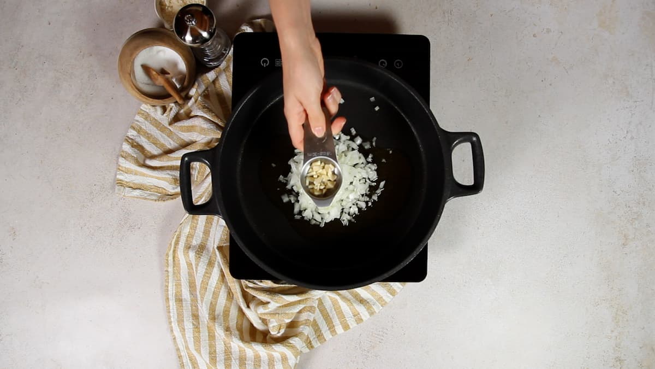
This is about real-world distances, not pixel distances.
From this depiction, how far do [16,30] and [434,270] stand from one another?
99 centimetres

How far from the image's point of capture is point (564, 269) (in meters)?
0.98

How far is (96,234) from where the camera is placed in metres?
0.99

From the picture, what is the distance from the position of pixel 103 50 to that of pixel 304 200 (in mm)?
552

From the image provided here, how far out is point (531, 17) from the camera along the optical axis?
3.28 feet

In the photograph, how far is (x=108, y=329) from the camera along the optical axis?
99 cm

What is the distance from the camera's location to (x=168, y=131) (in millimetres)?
972

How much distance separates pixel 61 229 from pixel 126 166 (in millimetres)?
197

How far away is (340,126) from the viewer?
80 cm

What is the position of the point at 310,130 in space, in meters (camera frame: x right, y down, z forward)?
(-0.02, -0.08, 0.70)

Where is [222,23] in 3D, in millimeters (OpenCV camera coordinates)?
(-216, -331, 1008)

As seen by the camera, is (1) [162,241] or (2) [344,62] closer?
(2) [344,62]

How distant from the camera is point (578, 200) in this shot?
984 mm

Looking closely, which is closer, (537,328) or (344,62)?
(344,62)

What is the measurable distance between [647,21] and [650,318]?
1.98 feet

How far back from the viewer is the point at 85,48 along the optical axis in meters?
1.02

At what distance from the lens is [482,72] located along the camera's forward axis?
99cm

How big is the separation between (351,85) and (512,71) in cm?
36

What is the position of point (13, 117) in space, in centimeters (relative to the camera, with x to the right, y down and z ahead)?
(-65, -14, 102)

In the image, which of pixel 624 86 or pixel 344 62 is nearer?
pixel 344 62

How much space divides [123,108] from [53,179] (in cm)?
20
